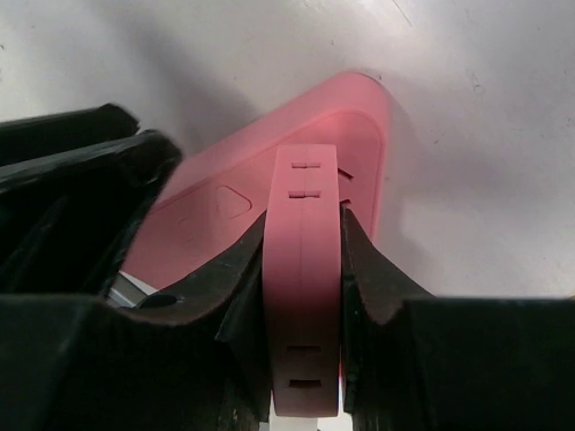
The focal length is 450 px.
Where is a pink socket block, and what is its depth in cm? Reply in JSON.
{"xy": [302, 217], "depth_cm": 10.1}
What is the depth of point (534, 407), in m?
0.029
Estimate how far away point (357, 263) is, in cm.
9.5
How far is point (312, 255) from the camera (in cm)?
9.6
